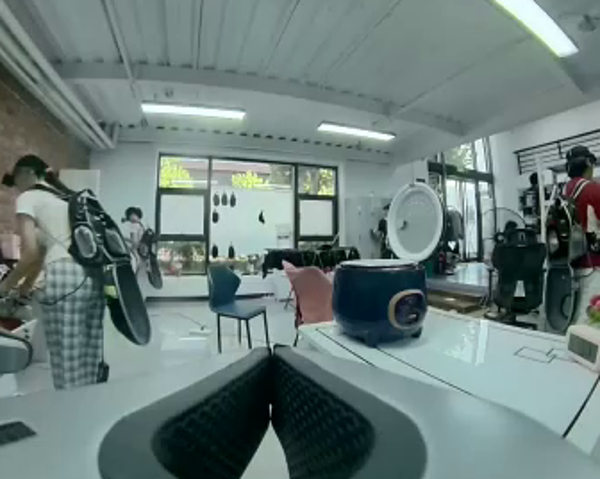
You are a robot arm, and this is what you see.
**How far back from the lens is pixel (141, 274) (cm)? Just the number.**
337

**When you look at this photo, can you tell me which of the two, pixel (216, 227) or pixel (336, 104), is positioned farther away from the camera that took it?**
pixel (216, 227)

**Given 200 cm, is pixel (106, 174) nearer the camera than that?**
No

**the depth at pixel (300, 79) (cm)? Just the number.**
276

**Depth of pixel (170, 260) from the viewer (cm)? Just the number.**
423

**Say the depth of pixel (45, 131). Use cm. Just the number.**
217

